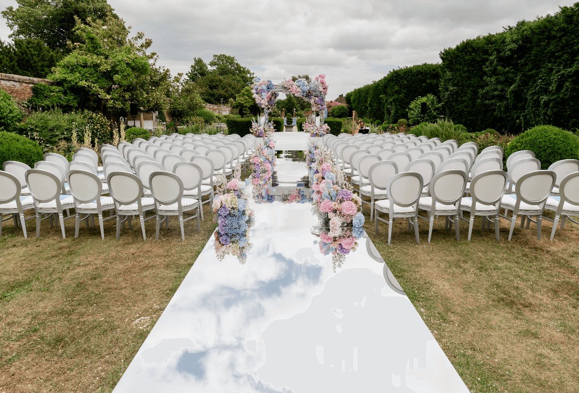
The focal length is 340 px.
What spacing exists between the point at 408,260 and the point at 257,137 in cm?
783

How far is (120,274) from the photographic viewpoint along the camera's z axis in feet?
12.7

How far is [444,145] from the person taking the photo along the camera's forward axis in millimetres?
7681

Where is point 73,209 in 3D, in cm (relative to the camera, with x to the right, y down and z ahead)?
(-424, 26, 669)

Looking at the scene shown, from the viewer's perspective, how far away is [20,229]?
17.9 feet

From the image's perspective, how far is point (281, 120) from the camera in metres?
29.8

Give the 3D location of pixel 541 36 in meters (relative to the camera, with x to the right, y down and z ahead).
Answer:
(7.70, -4.88, 10.48)

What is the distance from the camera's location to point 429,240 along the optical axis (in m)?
4.74

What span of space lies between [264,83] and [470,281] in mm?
7352

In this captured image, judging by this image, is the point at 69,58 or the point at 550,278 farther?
the point at 69,58

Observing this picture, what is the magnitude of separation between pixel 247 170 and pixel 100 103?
10078 mm

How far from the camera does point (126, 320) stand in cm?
295

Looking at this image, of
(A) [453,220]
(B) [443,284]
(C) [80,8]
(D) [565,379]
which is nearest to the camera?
(D) [565,379]

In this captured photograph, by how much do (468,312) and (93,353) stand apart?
309 centimetres

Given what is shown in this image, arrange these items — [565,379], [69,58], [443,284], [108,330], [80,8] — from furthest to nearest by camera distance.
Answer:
[80,8], [69,58], [443,284], [108,330], [565,379]

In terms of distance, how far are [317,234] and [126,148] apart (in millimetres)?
5671

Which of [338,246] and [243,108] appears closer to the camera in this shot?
[338,246]

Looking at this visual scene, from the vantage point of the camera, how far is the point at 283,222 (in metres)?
4.93

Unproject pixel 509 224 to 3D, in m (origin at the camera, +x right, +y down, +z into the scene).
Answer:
(3.51, 0.44, 5.45)

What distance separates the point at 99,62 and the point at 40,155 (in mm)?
9793

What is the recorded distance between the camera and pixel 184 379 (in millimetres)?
1955

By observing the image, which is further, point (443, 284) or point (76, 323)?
point (443, 284)

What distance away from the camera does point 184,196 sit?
587 cm
